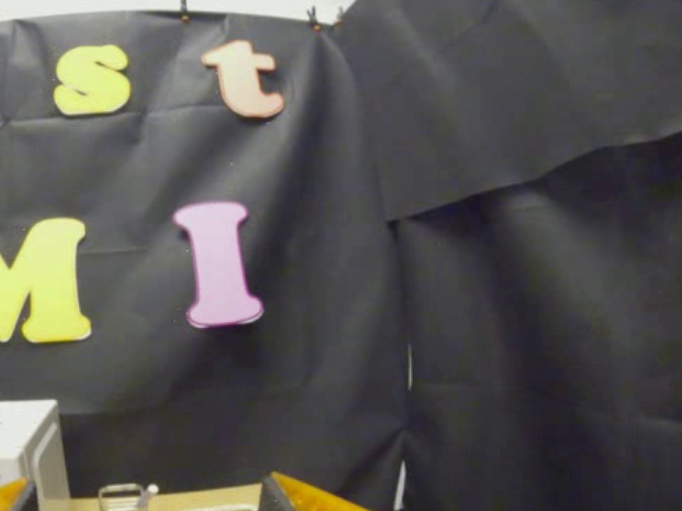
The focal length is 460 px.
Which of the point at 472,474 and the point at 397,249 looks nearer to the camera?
the point at 472,474

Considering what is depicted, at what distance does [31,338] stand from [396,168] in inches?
36.15

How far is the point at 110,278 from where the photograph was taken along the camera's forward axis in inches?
32.41

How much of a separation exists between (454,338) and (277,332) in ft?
1.250

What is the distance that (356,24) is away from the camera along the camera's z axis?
3.630ft

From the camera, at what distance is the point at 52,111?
85.1 centimetres

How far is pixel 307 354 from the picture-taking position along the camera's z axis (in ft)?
3.145

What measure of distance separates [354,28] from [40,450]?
1305mm

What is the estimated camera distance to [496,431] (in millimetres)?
746

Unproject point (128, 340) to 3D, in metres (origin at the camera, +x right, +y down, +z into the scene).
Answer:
(-0.424, 0.197, 0.806)

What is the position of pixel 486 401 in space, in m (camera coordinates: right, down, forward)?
(0.302, 0.282, 0.779)

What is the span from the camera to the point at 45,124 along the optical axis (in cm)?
83.5

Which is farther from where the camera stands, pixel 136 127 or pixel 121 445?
pixel 136 127

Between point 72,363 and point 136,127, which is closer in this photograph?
point 72,363

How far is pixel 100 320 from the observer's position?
0.795m

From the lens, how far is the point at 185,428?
81.6 centimetres

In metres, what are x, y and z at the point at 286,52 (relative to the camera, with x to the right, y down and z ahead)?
(-0.085, -0.634, 1.130)

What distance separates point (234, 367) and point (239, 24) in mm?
1048

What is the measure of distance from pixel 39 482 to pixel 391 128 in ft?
3.447

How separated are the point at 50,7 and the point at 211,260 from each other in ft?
3.315

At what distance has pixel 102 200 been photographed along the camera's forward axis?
86.0cm
